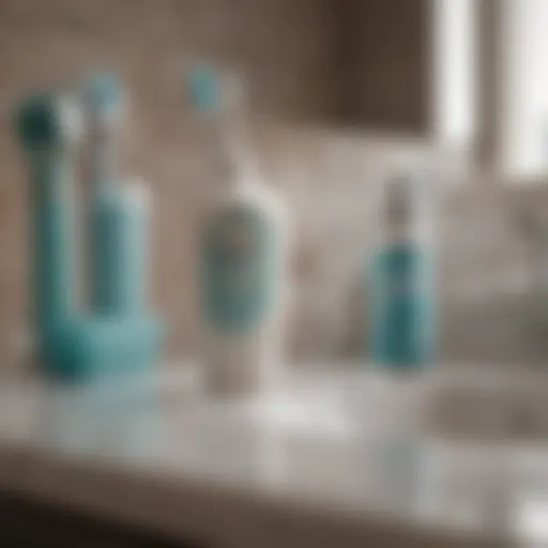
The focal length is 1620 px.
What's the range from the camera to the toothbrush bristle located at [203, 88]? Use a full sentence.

In this image, the depth of the toothbrush bristle located at [203, 88] is roughly 1.060 m.

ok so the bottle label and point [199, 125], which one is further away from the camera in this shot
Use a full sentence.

For the bottle label versus point [199, 125], the deeper object is point [199, 125].

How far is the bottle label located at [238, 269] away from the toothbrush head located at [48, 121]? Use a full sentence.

Going straight from the bottle label located at [238, 269] to the toothbrush head located at [48, 121] covers 0.165 m.

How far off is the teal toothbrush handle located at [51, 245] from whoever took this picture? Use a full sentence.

In this image, the depth of the teal toothbrush handle located at [51, 245] is roughly 1.031 m.

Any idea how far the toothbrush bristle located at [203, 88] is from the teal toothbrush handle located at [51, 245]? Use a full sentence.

As the crow flies, the toothbrush bristle located at [203, 88] to the teal toothbrush handle located at [51, 245] is 0.144 m.

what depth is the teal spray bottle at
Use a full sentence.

From the lens, the teal spray bottle is about 1.115 m away.

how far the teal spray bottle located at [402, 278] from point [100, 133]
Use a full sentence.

The 3D distance between the teal spray bottle located at [402, 278] and point [100, 133] comes to 0.232 m.

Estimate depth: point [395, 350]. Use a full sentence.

Relative to the camera, point [395, 350] sits at a depth of 1.118 m.

